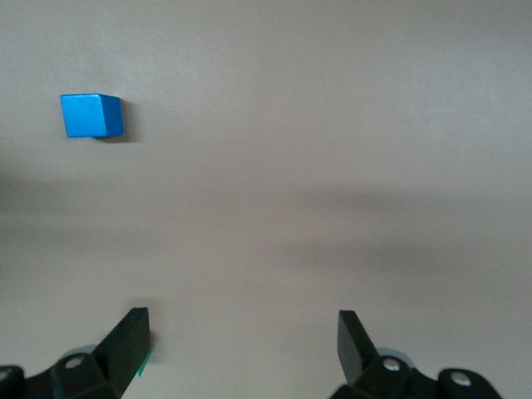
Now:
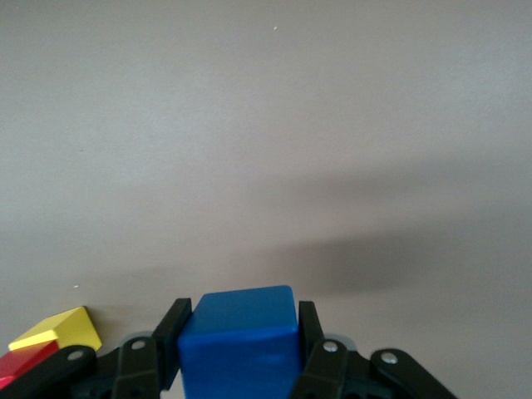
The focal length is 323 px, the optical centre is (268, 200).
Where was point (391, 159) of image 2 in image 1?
[144, 84]
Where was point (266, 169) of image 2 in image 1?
[51, 71]
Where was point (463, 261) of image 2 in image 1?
[190, 172]
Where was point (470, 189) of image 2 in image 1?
[199, 120]
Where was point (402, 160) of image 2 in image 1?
[152, 87]
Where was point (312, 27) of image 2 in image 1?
out of view
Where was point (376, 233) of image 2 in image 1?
[129, 138]
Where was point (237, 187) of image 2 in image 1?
[28, 81]
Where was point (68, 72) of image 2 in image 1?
out of view
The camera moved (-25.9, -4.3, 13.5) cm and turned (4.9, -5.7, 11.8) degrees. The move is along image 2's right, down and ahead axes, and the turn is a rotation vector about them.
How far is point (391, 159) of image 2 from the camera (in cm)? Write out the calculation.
Same point in image 1: (144, 84)
Lens distortion: small
Corrected for the turn = (144, 84) rotated by (-4.9, 5.7, -11.8) degrees = (165, 140)
Parallax in x = 165 − 391 = -226 px
Pixels from centre = 165 − 268 = -103 px
Depth = (focal length × move right − pixels from centre × move ahead) ÷ parallax = (323 × (-25.9) − (-103) × 13.5) ÷ (-226) = (-8365.7 − (-1390.5)) ÷ (-226) = -6975.2 ÷ (-226) = 30.9 cm
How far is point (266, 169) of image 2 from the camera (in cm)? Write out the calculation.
Same point in image 1: (51, 71)
Lens distortion: small
Corrected for the turn = (51, 71) rotated by (-4.9, 5.7, -11.8) degrees = (82, 148)
Parallax in x = 82 − 266 = -184 px
Pixels from centre = 82 − 268 = -186 px
Depth = (focal length × move right − pixels from centre × move ahead) ÷ parallax = (323 × (-25.9) − (-186) × 13.5) ÷ (-184) = (-8365.7 − (-2511)) ÷ (-184) = -5854.7 ÷ (-184) = 31.8 cm
